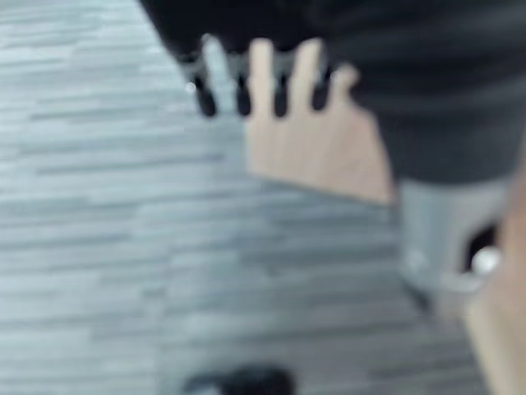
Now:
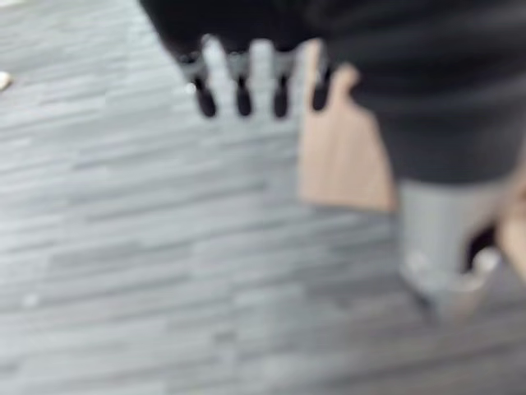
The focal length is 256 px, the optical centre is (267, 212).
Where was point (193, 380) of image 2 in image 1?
[118, 329]
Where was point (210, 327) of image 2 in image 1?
[142, 284]
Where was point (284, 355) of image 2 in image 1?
[208, 313]
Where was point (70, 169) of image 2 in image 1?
[25, 119]
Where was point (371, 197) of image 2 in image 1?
[314, 179]
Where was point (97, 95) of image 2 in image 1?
[65, 44]
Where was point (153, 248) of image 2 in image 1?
[98, 206]
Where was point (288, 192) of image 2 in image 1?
[241, 166]
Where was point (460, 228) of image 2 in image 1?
moved
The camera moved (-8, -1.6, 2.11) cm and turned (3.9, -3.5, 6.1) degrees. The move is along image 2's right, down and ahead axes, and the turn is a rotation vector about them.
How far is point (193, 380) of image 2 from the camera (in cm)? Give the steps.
In image 1: (118, 329)
Lens distortion: small
With the camera's turn undone = (118, 329) rotated by (-3.9, 3.5, -6.1) degrees = (147, 361)
Shift in x = 147 - 193 = -46 px
Pixels from centre = 147 - 267 = -120 px
Depth = (focal length · move right - pixels from centre · move ahead) / shift = (256 · (-8) - (-120) · 2.11) / (-46) = (-2048 - (-253.2)) / (-46) = -1794.8 / (-46) = 39.0 cm
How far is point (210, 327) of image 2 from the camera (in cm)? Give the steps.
In image 1: (142, 284)
Lens distortion: small
With the camera's turn undone = (142, 284) rotated by (-3.9, 3.5, -6.1) degrees = (167, 313)
Shift in x = 167 - 210 = -43 px
Pixels from centre = 167 - 267 = -100 px
Depth = (focal length · move right - pixels from centre · move ahead) / shift = (256 · (-8) - (-100) · 2.11) / (-43) = (-2048 - (-211)) / (-43) = -1837 / (-43) = 42.7 cm
